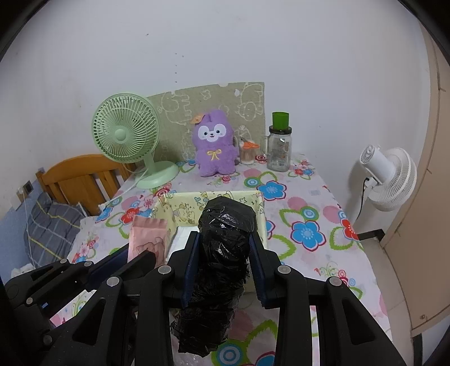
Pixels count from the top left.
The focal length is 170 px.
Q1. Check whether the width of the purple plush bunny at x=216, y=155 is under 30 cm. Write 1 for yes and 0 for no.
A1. 1

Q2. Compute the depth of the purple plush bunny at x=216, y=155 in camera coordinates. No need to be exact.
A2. 0.53 m

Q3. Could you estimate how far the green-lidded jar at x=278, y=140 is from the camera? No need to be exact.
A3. 0.48 m

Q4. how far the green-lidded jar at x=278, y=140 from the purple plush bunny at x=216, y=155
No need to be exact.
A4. 0.20 m

